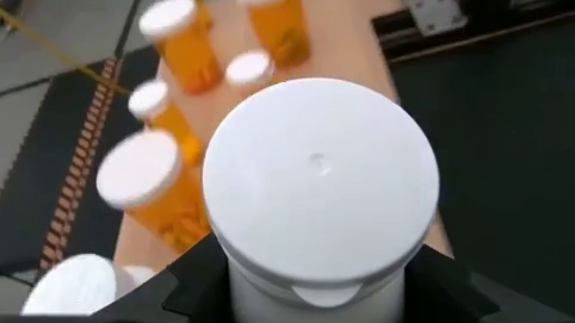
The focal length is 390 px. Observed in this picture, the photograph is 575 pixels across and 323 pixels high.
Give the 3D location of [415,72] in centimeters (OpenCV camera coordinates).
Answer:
(15.3, -10.7, 47.5)

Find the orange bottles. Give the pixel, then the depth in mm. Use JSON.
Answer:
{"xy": [172, 42], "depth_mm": 289}

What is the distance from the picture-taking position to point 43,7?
3.416 meters

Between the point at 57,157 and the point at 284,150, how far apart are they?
231.7cm

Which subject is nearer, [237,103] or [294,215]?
[294,215]

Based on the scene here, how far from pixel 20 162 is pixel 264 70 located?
2397 mm

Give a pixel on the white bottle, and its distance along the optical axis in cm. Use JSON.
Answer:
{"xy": [317, 203], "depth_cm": 6.7}

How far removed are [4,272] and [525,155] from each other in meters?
1.996

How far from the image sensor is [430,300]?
73 millimetres

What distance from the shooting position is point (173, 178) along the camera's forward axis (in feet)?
0.604

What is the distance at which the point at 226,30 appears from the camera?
368 millimetres

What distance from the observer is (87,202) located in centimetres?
174.7

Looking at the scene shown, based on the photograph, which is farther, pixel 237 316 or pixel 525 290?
pixel 525 290

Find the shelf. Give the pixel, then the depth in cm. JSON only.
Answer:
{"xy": [345, 13], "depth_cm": 33.4}

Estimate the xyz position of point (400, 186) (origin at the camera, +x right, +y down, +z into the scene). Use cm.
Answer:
(2.0, 0.4, 6.8)

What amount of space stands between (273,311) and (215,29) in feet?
1.118

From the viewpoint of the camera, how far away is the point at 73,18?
120.69 inches

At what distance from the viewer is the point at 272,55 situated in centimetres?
30.9

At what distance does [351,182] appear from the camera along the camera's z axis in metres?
0.068

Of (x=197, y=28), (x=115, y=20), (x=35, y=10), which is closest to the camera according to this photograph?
(x=197, y=28)
